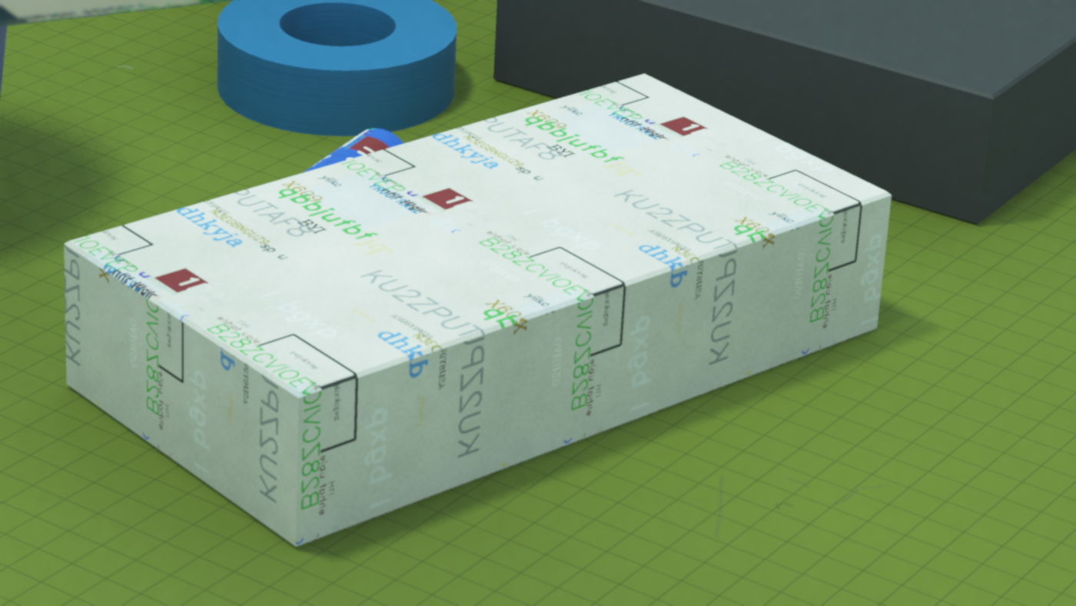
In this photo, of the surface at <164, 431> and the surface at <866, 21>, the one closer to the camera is the surface at <164, 431>.
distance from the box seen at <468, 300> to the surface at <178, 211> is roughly 77 mm
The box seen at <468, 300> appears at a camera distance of 697 mm.
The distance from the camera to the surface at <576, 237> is 728 mm.
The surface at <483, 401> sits 692 mm from the camera.
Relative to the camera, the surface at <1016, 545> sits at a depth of 688 mm.
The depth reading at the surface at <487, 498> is 694 mm.
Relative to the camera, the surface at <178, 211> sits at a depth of 729 mm.
